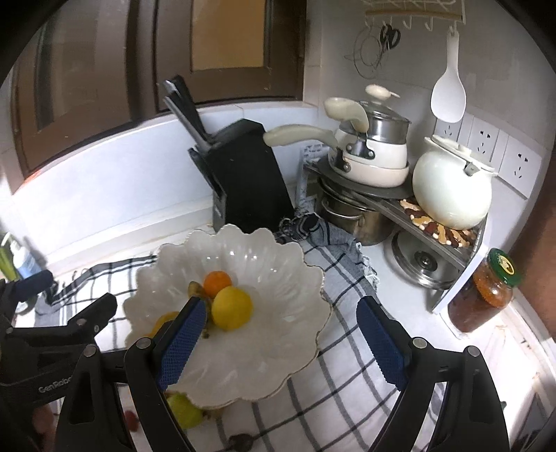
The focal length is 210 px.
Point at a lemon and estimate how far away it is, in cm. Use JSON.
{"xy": [232, 306], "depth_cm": 26.6}
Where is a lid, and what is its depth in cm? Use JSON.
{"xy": [423, 264], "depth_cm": 35.9}
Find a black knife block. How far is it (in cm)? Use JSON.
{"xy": [240, 168], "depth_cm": 33.1}
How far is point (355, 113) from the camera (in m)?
0.229
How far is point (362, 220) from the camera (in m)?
0.390
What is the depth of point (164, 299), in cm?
29.7
